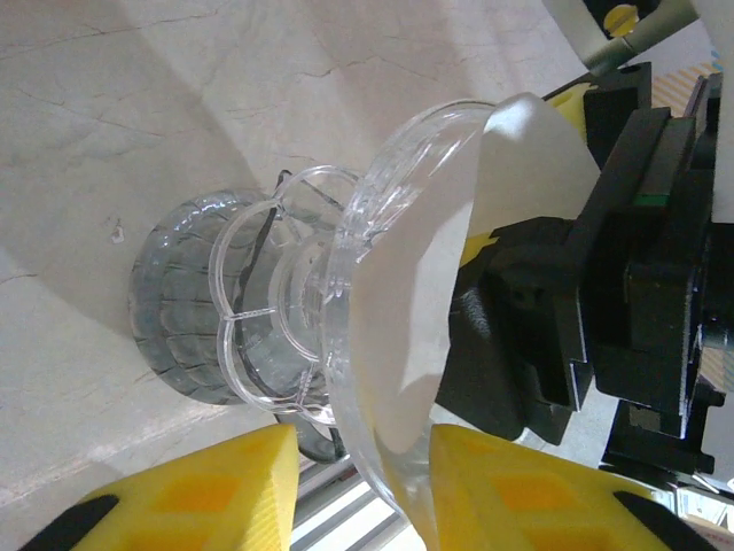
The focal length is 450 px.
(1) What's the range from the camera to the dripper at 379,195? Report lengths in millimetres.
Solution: 90 millimetres.
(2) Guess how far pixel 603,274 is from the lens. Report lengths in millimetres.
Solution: 94 millimetres.
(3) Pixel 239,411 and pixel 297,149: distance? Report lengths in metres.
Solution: 0.157 metres.
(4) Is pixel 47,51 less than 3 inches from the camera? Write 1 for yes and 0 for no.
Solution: 0
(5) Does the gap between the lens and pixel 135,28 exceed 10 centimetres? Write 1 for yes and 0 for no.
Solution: 1
